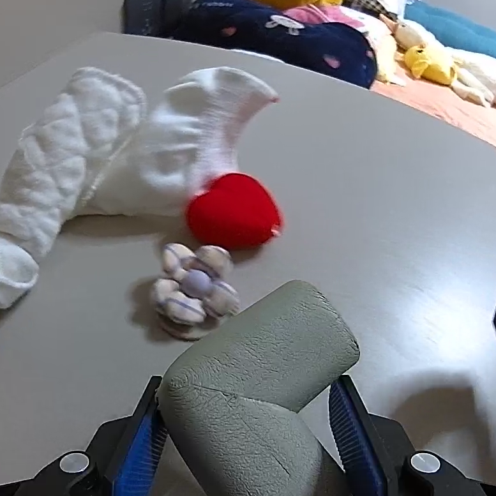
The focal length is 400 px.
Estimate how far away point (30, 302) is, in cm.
16.9
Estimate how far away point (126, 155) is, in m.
0.181
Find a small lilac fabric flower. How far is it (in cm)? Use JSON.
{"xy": [191, 300], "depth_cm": 17.0}
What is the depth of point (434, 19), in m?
1.322
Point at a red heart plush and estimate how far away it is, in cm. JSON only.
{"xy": [234, 214], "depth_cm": 19.1}
